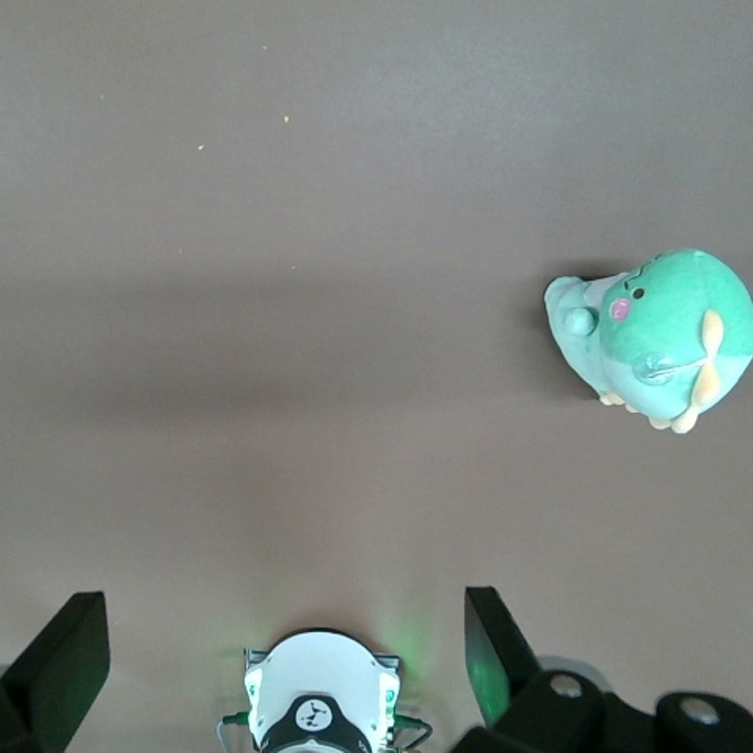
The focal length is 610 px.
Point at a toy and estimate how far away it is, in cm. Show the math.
Location: (659, 336)
Endpoints: (640, 268), (679, 431)
Apparent size = sqrt((679 - 640)**2 + (431 - 268)**2) = 168 px
Actual size ~ 12.4 cm
Distance = focal length * actual size / apparent size = 610 * 12.4 / 168 = 45.0 cm
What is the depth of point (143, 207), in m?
0.576
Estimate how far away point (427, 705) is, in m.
0.755
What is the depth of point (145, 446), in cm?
65.8
